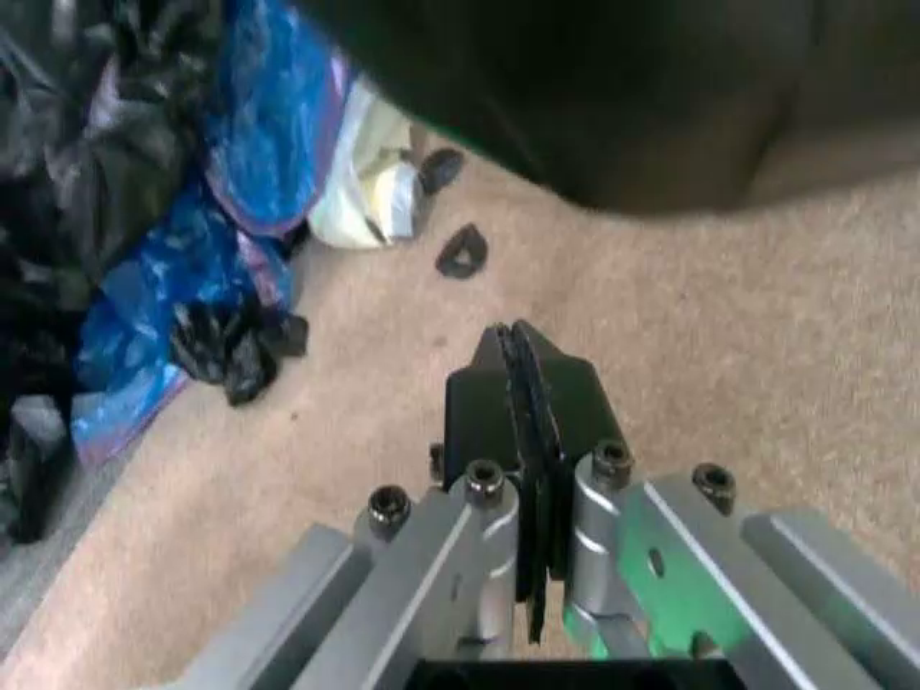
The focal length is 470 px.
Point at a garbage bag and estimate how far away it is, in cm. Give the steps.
Pixel: (276, 108)
Opposite edges: (210, 106), (336, 129)
Span in the image = √((336 - 210)² + (129 - 106)²) = 128 px
Real span ≈ 13.8 cm
Distance = focal length × real span / span in the image = 470 × 13.8 / 128 = 50.7 cm
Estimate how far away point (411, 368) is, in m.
0.480
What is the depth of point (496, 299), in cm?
47.1
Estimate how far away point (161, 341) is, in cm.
57.8
